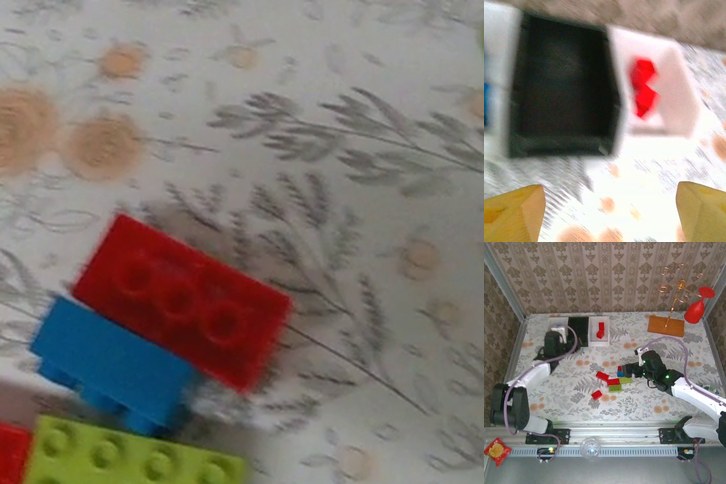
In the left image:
In camera coordinates, the blue brick at pixel 111,365 has a depth of 21.2 centimeters.
The surface at 291,436 sits 23.2 centimeters from the camera.
The surface at 22,317 has a depth from the camera of 25.2 centimeters.
The estimated distance from the surface at 22,317 to the blue brick at pixel 111,365 is 5.6 centimeters.
